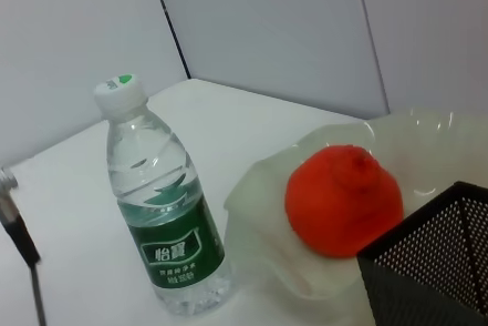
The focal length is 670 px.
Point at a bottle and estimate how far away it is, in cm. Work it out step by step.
Position in the image: (155, 182)
Edges: (113, 79), (206, 310)
Size in the image = √((206 - 113)² + (310 - 79)²) = 249 px
Real size ≈ 17.9 cm
Distance from the camera = focal length × real size / size in the image = 670 × 17.9 / 249 = 48.2 cm
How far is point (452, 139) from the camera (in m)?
0.513
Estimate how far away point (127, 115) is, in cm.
43.9
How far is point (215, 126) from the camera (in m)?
0.804
